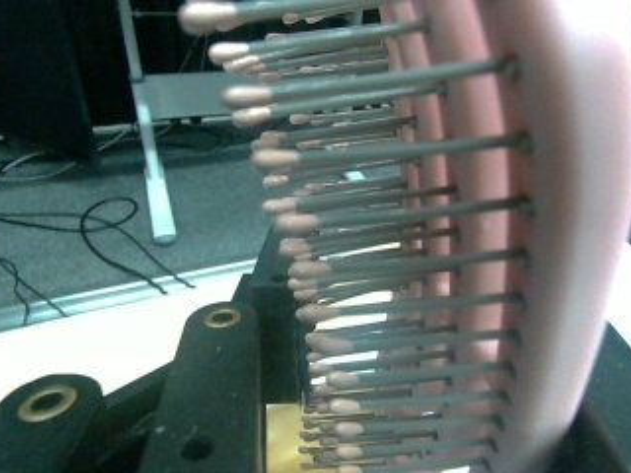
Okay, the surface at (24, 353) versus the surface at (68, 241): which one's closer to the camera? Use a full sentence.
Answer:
From the camera's viewpoint, the closer of the surface at (24, 353) and the surface at (68, 241) is the surface at (24, 353).
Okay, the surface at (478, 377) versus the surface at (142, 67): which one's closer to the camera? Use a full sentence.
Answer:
From the camera's viewpoint, the closer of the surface at (478, 377) and the surface at (142, 67) is the surface at (478, 377).
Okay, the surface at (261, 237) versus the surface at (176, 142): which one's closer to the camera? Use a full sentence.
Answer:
From the camera's viewpoint, the closer of the surface at (261, 237) and the surface at (176, 142) is the surface at (261, 237).
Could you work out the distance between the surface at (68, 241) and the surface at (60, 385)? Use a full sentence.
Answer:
The Euclidean distance from the surface at (68, 241) to the surface at (60, 385) measures 144 cm.
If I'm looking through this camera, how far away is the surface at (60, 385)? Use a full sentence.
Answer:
In camera coordinates, the surface at (60, 385) has a depth of 6 cm.
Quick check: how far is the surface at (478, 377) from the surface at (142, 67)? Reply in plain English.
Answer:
Straight-line distance, the surface at (478, 377) to the surface at (142, 67): 161 cm.
